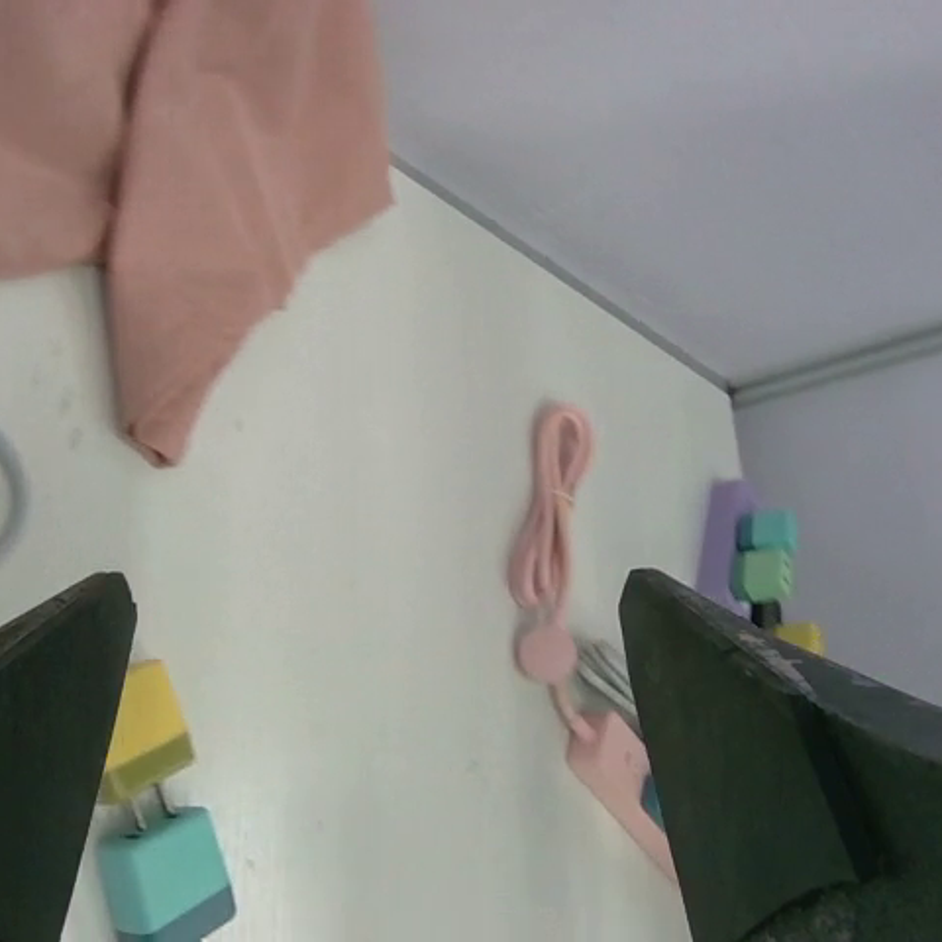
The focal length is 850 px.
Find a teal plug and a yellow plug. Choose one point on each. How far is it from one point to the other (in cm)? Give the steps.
Teal plug: at (167, 888), depth ≈ 31.7 cm
Yellow plug: at (150, 754), depth ≈ 32.8 cm
Gap in the image plane ≈ 4.8 cm
Depth gap = 32.8 - 31.7 = 1.1 cm
Total distance = sqrt(gap in the image plane^2 + depth gap^2) = sqrt(4.8^2 + 1.1^2) = 4.9 cm
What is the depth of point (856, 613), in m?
0.90
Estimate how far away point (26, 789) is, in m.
0.10
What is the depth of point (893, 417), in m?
0.91
